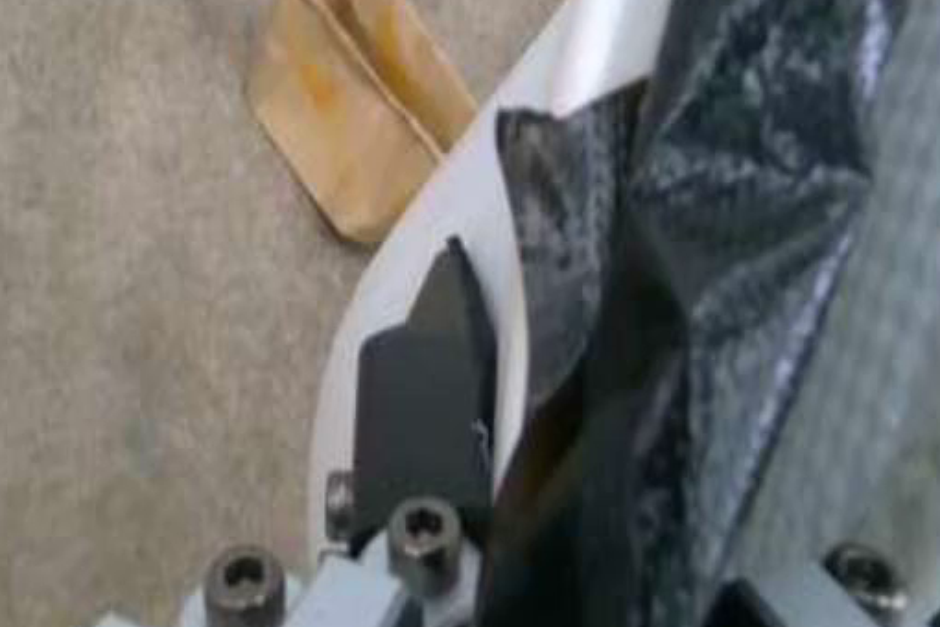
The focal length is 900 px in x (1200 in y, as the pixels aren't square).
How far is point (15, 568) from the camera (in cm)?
42.1
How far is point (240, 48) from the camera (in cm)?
64.3
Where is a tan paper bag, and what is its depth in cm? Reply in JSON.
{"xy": [349, 93], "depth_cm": 60.9}
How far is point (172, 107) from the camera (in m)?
0.590
